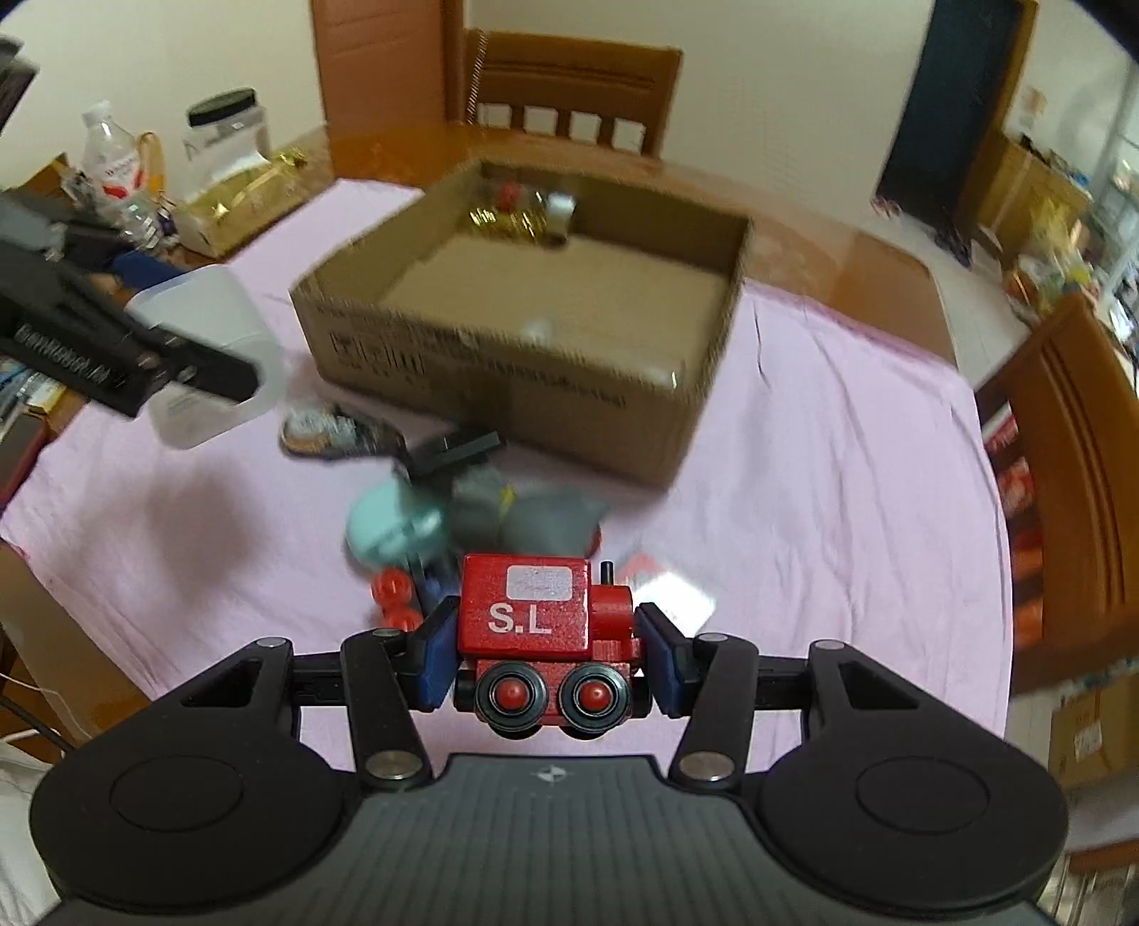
Operator: How do I get the pink cloth at (x=832, y=499) to the location of the red toy train at (x=547, y=644)? Answer in camera directions: left/right, up/down, forward/back. I need it in mm.
Robot: left by 175mm, down by 32mm, back by 171mm
Operator: The box at (x=472, y=358) doesn't move. Which direction in the frame, up or down, does the pink cloth at (x=832, y=499) have to travel to reach it?
Robot: up
Operator: From the camera's view, compared with the pink cloth at (x=832, y=499), is the box at (x=472, y=358) right or left?
Robot: left
Operator: Does the red toy train measure less than 70mm in width? Return a boolean.
Robot: true
